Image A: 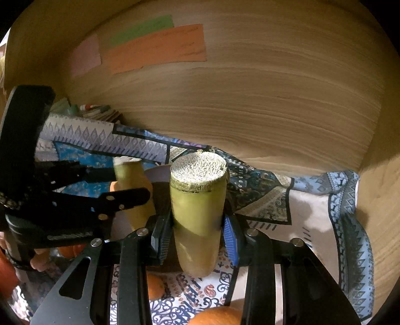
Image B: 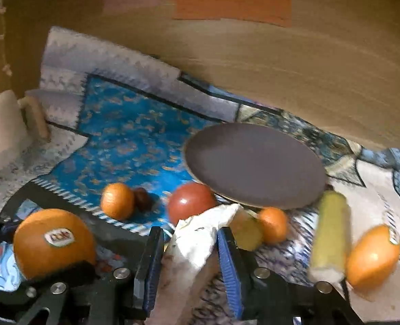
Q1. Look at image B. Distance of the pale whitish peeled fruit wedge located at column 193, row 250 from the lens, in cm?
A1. About 11.0 centimetres.

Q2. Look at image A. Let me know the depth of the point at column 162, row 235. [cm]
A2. About 7.6 centimetres.

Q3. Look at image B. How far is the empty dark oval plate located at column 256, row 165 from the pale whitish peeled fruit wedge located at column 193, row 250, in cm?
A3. About 19.5 centimetres.

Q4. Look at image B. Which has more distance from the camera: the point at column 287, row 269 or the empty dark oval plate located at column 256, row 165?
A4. The empty dark oval plate located at column 256, row 165.

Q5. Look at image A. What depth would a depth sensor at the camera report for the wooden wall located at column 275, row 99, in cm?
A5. About 19.0 centimetres.

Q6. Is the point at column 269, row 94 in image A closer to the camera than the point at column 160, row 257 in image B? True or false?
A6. False.

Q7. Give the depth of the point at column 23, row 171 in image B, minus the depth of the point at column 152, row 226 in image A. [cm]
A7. 17.4 centimetres.

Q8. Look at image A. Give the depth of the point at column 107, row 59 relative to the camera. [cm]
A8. About 23.0 centimetres.

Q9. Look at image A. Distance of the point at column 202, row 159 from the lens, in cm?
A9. About 9.4 centimetres.

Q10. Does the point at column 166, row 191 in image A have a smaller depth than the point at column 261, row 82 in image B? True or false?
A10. True.

